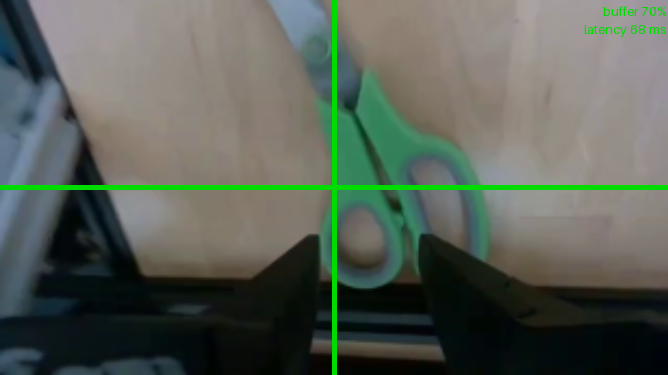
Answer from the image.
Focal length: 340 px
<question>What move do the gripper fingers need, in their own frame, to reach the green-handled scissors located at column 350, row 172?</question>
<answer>left 0.4 cm, up 1.3 cm, forward 3.6 cm</answer>
